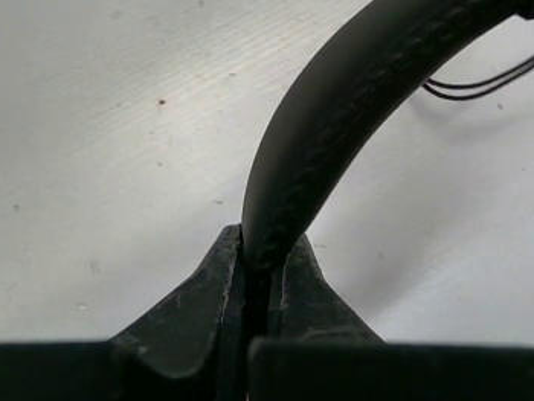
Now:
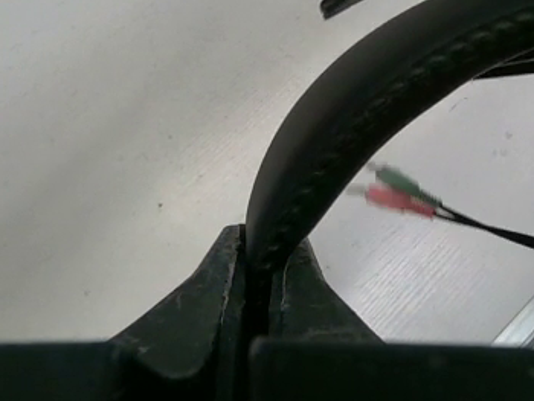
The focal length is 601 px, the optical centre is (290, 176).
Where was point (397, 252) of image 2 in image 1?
[490, 257]
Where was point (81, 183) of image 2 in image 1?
[58, 34]
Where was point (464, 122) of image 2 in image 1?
out of view
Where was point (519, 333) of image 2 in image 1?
out of view
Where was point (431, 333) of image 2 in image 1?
hidden
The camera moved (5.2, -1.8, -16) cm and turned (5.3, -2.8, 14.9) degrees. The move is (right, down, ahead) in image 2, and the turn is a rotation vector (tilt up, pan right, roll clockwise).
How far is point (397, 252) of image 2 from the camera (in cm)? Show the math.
Match in image 1: (490, 257)
Lens distortion: small
Corrected for the turn = (490, 257) rotated by (-5.3, 2.8, -14.9) degrees = (548, 256)
Disparity in x = 548 − 397 = 151 px
Pixels from centre = 548 − 290 = 258 px
Depth = (focal length × move right − pixels from centre × move ahead) ÷ disparity = (601 × 5.2 − 258 × (-16)) ÷ 151 = (3125.2 − (-4128)) ÷ 151 = 7253.2 ÷ 151 = 48.0 cm
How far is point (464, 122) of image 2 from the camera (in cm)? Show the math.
Match in image 1: out of view, so can't triangulate
Depth ≈ 50.1 cm
